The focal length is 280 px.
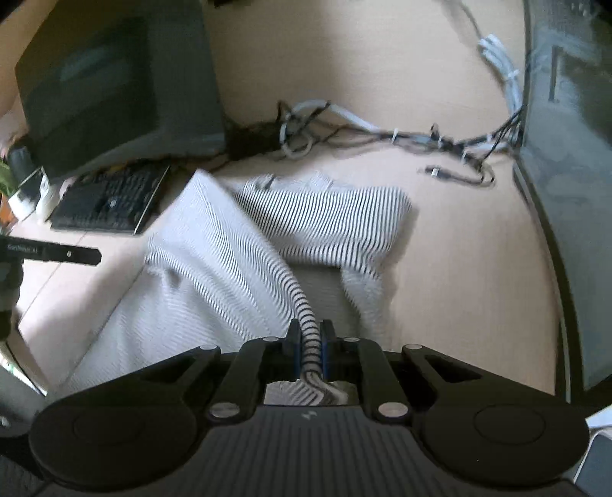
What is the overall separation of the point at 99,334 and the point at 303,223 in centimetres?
27.4

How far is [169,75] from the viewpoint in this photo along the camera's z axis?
293 mm

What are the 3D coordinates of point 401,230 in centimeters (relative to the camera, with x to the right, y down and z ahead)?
(9.1, -3.2, 30.8)

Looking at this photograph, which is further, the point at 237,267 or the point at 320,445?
the point at 237,267

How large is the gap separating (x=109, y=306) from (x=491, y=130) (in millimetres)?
614

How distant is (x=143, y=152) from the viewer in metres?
0.389

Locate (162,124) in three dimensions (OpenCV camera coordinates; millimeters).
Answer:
(-220, -194, 346)

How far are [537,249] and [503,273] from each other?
0.065m

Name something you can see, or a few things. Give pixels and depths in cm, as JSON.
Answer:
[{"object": "laptop-like dark screen", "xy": [115, 84], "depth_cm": 31.4}]

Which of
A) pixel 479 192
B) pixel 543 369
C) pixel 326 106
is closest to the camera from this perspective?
pixel 543 369

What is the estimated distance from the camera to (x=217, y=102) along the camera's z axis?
1.005 feet

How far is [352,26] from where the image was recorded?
349mm

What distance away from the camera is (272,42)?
1.299 ft

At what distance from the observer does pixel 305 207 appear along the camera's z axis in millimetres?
305

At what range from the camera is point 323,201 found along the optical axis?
1.002 feet

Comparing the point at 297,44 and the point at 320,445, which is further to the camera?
the point at 297,44

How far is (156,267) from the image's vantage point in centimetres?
31.2

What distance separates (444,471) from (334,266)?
0.236 meters
